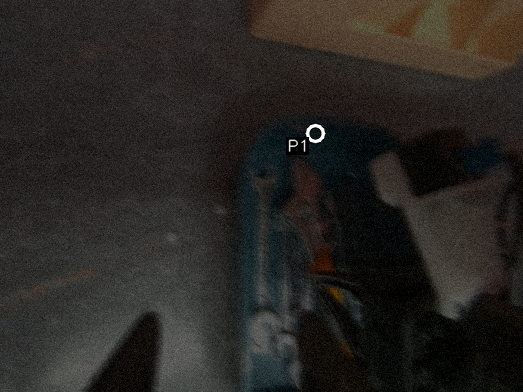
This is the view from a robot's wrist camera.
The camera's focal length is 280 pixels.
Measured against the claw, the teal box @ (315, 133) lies right.
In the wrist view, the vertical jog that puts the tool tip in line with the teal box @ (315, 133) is 0.5 cm up.
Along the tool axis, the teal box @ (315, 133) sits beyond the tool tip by 16.4 cm.
